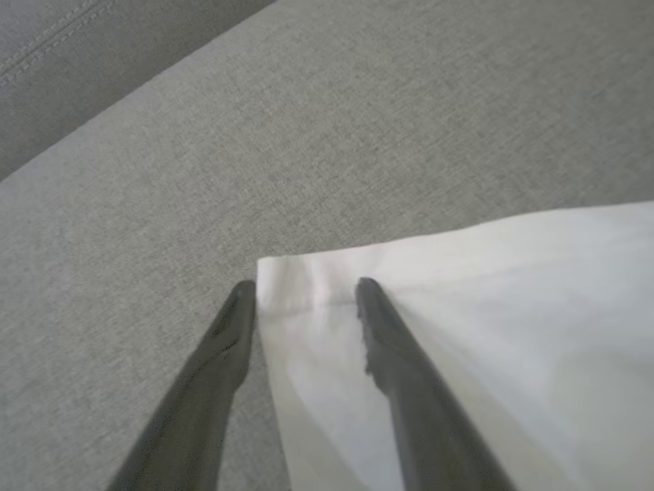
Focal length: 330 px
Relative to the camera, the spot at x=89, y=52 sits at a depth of 8.8 in.
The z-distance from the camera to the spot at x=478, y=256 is 4.0 in.
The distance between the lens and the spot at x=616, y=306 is 3.5 in.
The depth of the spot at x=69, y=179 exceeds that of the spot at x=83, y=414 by 1.5 in.
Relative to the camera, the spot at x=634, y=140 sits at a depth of 4.2 in.
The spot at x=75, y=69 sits 8.8 in from the camera.
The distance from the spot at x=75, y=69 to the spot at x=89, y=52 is 0.6 in.
